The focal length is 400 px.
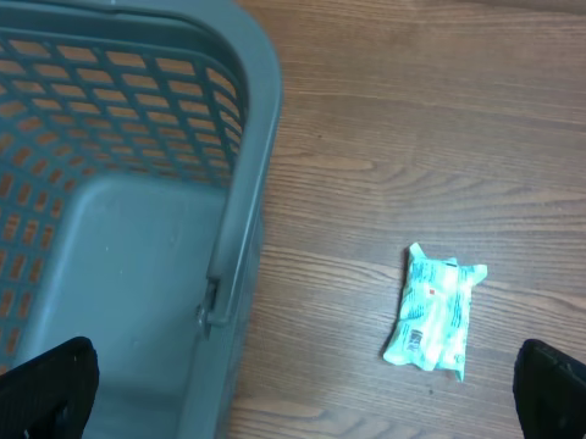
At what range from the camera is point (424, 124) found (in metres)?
0.488

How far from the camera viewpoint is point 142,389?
0.423 metres

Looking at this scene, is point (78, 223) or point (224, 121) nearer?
point (224, 121)

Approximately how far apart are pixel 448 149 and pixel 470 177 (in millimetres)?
43

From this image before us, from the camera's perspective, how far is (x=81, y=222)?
0.475 metres

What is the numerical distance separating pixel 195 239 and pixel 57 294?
0.169 metres

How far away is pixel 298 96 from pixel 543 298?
372 mm

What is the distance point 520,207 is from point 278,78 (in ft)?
1.222

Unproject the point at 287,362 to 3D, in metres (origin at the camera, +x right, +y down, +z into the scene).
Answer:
(-0.006, 0.155, 0.427)

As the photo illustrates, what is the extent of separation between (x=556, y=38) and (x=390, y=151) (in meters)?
0.273

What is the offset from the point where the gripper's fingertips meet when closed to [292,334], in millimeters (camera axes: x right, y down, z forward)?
(-2, 92, 340)

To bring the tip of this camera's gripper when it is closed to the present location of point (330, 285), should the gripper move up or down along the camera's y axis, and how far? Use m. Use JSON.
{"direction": "down", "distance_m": 0.041}

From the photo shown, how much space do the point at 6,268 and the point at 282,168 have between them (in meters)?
0.307

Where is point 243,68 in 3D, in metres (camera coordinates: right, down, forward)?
(-0.025, -0.077, 0.203)

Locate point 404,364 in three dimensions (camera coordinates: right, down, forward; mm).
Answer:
(119, 154, 418)

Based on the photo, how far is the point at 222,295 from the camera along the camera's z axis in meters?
0.172

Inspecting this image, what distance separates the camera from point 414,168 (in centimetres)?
47.4

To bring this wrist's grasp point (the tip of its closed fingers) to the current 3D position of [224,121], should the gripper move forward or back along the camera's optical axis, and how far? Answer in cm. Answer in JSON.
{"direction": "forward", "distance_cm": 20.8}

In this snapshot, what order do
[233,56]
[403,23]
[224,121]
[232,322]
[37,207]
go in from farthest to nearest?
[403,23] > [37,207] > [224,121] > [233,56] > [232,322]

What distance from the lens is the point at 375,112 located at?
1.632 ft

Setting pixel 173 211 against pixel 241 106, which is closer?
pixel 241 106

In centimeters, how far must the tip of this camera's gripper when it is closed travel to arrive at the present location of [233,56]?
17.1

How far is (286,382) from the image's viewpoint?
1.386ft

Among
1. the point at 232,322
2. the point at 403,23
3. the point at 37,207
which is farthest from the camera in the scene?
the point at 403,23

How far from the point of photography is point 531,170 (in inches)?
18.17

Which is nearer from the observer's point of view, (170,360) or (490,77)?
(170,360)

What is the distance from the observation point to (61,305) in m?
0.453
